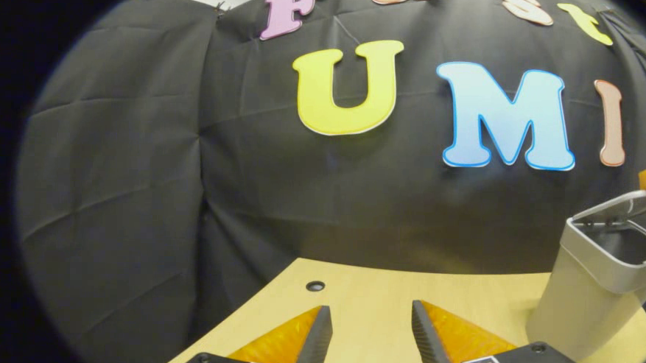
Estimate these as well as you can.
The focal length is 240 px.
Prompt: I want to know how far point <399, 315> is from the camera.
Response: Approx. 0.49 m.

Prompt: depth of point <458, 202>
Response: Approx. 0.56 m.

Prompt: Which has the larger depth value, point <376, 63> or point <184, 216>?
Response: Point <184, 216>.

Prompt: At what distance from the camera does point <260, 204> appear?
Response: Approx. 0.84 m.

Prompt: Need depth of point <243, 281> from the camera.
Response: Approx. 0.93 m.

